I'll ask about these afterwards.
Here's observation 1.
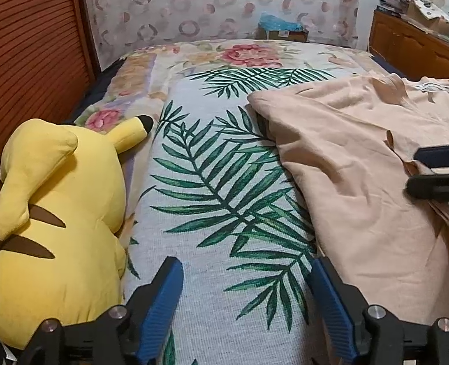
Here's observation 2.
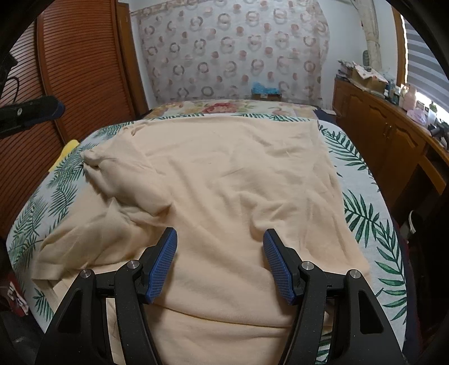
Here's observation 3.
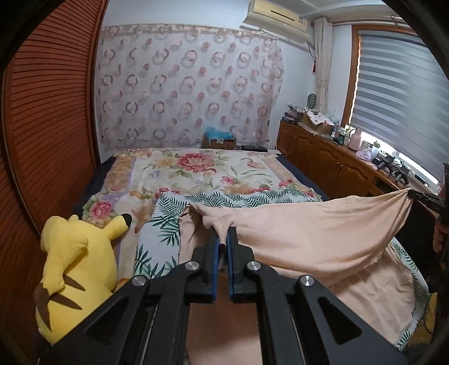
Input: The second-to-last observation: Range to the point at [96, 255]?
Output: Close to 120 mm.
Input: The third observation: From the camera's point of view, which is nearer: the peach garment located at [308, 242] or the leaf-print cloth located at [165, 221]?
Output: Pretty sure it's the peach garment.
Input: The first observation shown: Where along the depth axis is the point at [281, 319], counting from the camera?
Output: The point at [281, 319] sits about 101 mm away.
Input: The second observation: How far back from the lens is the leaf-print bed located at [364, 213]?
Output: 136 mm or so.
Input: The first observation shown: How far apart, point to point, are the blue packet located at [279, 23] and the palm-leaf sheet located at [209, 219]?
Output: It's about 1945 mm.
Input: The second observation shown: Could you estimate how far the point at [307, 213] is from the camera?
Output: Close to 130 mm.
